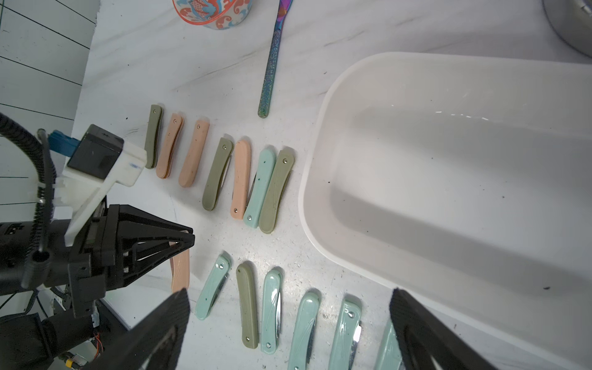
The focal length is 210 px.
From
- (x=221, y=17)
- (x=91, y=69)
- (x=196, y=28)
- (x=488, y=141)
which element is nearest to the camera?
(x=488, y=141)

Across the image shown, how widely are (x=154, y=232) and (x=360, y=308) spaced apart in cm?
24.1

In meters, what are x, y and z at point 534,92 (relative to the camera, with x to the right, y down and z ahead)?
(0.174, -0.061, 0.147)

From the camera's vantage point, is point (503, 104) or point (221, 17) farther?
point (221, 17)

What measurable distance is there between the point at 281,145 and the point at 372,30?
16.1cm

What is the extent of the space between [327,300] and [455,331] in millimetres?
123

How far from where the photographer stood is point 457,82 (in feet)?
0.550

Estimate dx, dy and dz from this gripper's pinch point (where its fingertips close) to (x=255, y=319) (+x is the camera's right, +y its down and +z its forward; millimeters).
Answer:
(-45, 114, 178)

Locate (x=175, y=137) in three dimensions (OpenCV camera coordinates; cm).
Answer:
(-18.3, -7.1, 33.5)

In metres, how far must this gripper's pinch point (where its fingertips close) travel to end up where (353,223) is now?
0.157

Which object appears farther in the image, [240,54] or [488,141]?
[240,54]

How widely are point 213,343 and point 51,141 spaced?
293 mm

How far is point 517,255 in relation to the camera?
0.183 metres

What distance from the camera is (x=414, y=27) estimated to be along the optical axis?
0.222 meters

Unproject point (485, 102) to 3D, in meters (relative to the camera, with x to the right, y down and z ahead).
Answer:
(0.169, -0.066, 0.178)

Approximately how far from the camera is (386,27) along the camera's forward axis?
232mm

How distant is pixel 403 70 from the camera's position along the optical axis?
17.5 centimetres

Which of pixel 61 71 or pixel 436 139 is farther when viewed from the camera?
pixel 61 71

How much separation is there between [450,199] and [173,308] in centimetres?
23.9

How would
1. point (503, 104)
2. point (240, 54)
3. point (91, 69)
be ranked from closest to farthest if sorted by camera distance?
point (503, 104) < point (240, 54) < point (91, 69)

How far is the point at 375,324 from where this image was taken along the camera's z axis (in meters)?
0.224

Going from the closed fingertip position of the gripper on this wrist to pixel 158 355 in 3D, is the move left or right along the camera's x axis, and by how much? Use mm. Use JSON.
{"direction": "left", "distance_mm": 50}

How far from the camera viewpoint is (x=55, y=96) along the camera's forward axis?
44.7 cm

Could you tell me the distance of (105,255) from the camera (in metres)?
0.182

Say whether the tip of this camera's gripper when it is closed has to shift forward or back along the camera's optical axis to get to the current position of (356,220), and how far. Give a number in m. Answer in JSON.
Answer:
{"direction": "forward", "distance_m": 0.138}

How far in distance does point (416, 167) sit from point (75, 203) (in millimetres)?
322

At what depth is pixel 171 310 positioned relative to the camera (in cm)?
8.3
